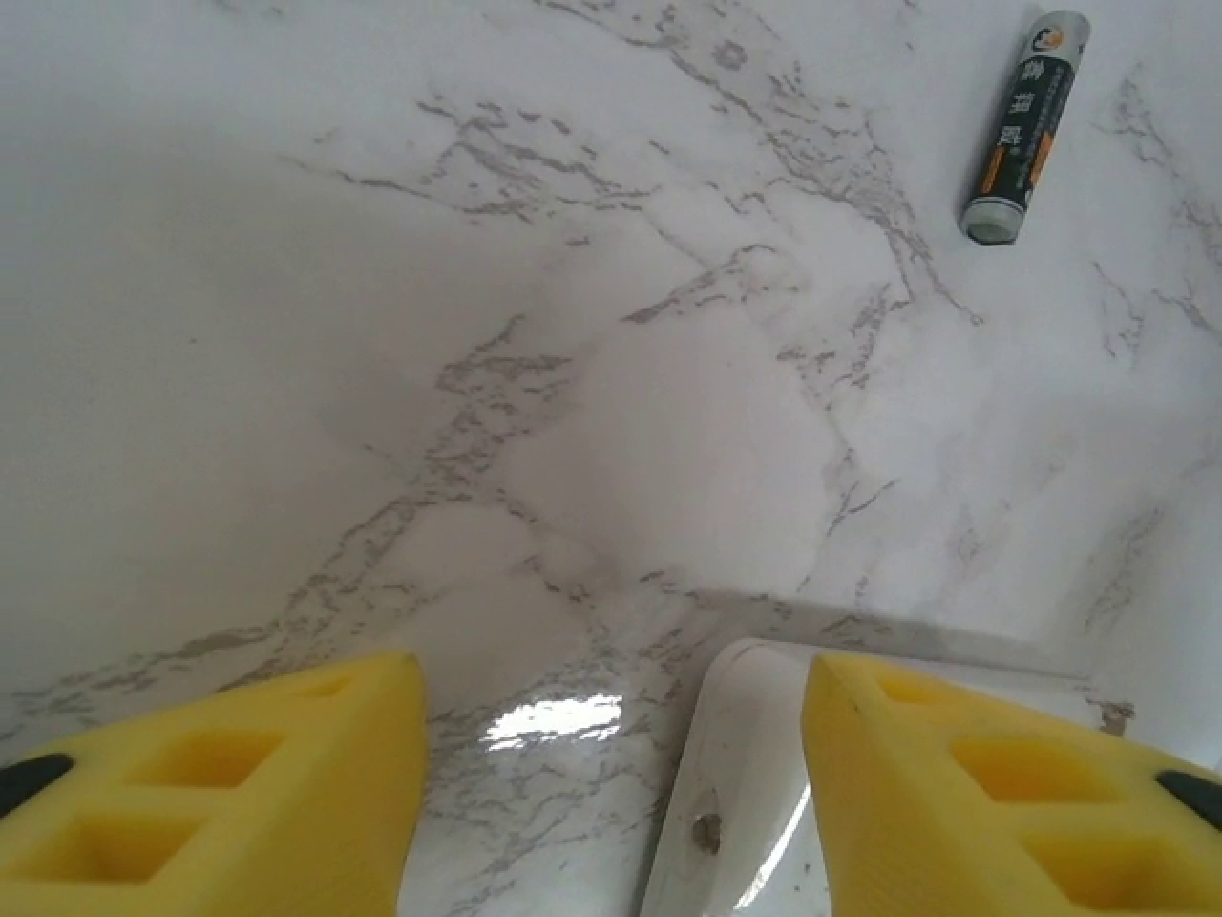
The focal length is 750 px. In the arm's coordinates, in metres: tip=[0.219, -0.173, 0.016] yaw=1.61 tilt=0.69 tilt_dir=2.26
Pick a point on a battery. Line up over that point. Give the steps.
Battery: at (1045, 71)
Spot straight below the gripper: (576, 662)
Gap right in the image ~ 0.092 m
Gap up in the image ~ 0.093 m
Image right, in the arm's axes = (cos(yaw), sin(yaw)) = (cos(1.61), sin(1.61)) = (-0.039, 0.999)
Image up, in the arm's axes = (-sin(yaw), cos(yaw)) = (-0.999, -0.039)
Move = gap right * image right + gap up * image up = 0.092 * (-0.039, 0.999) + 0.093 * (-0.999, -0.039) = (-0.096, 0.088) m
Goal = tip + move = (0.219, -0.173) + (-0.096, 0.088) = (0.123, -0.085) m
Length of the move = sqrt((-0.096)**2 + 0.088**2) = 0.130 m
Lined up before the move (within 0.02 m)? 0.130 >= 0.02, so no
